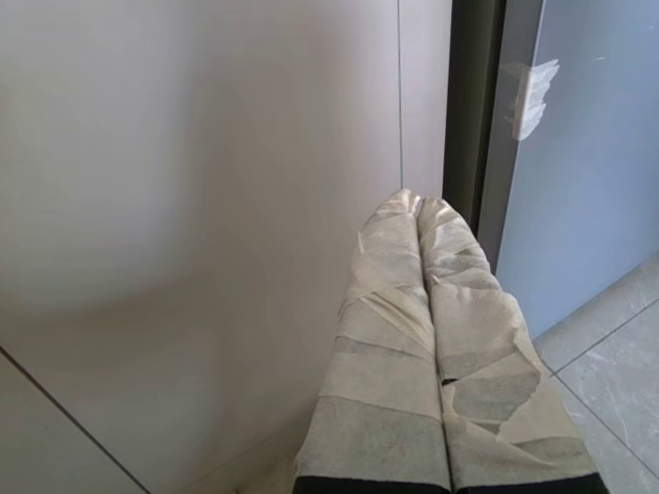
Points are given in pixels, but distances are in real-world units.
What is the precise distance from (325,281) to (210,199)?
23.6 centimetres

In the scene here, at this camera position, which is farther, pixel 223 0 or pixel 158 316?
pixel 158 316

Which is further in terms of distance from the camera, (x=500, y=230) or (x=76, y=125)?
(x=500, y=230)

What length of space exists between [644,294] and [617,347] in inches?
5.75

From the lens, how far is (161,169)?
0.522 metres

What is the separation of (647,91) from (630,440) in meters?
0.614

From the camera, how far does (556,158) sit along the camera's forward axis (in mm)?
723

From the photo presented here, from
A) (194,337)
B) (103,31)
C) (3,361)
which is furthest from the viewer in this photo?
(194,337)

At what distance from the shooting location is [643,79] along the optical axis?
2.354ft

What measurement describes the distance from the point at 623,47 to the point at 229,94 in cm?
45.2

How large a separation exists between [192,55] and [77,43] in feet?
0.279

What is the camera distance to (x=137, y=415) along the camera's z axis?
73.2 cm

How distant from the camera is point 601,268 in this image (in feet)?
3.520

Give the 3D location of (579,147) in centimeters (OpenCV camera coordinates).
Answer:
(31.8, -12.8, 73.8)

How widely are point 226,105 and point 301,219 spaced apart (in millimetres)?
184

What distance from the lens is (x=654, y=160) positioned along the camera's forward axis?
35.11 inches

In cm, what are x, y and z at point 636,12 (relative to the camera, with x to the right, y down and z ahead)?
(33.2, -25.5, 62.1)

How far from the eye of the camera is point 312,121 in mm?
583

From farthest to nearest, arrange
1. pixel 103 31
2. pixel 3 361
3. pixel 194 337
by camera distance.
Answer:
pixel 194 337
pixel 3 361
pixel 103 31

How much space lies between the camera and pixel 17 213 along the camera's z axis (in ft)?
1.564

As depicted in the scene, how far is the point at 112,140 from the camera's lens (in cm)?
48.0

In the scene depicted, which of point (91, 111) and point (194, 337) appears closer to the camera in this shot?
point (91, 111)

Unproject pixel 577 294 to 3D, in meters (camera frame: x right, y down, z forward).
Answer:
(0.466, 0.089, 1.090)
